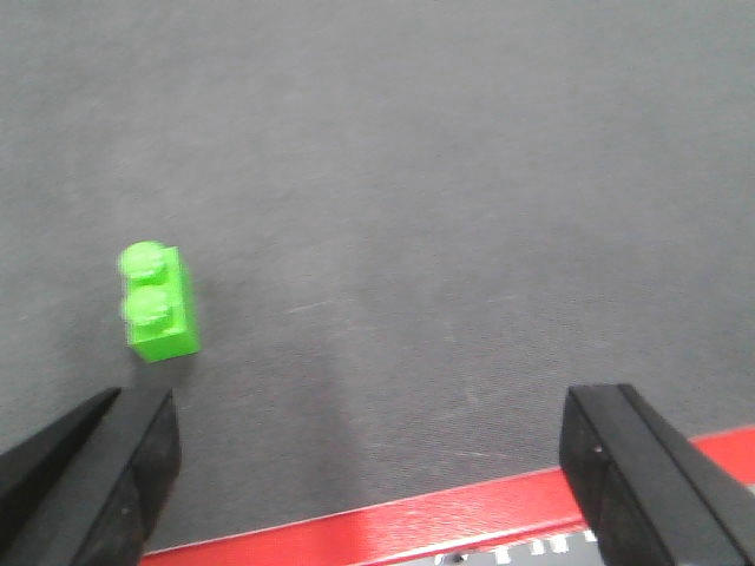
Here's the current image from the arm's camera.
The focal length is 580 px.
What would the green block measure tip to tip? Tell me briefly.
Taking its longest dimension, the green block measures about 7.7cm.
